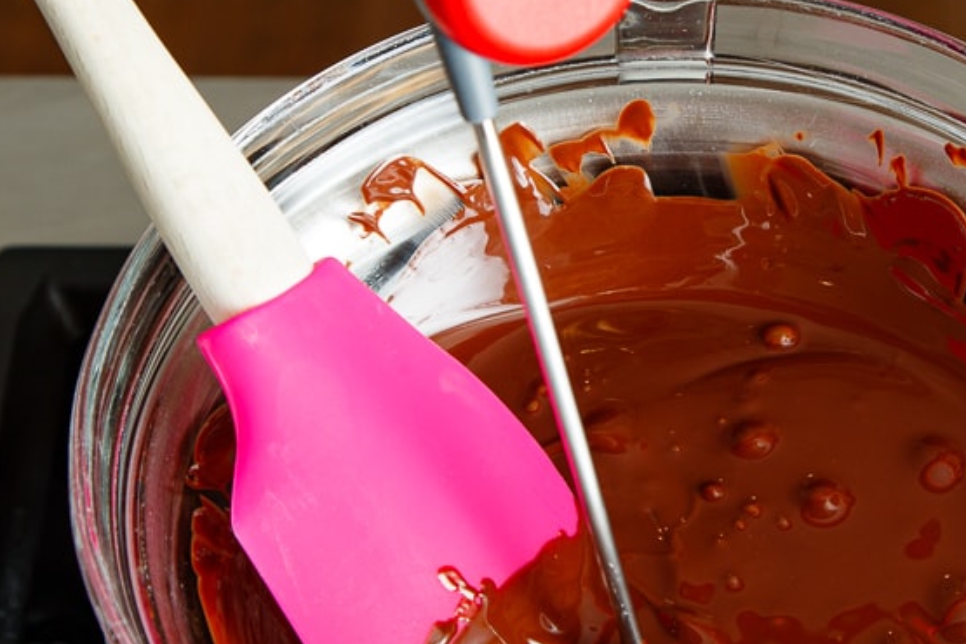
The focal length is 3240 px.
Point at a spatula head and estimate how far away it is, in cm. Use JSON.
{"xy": [371, 477], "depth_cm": 50.7}
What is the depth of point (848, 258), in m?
0.560
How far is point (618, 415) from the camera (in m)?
0.537
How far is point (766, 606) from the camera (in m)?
0.509
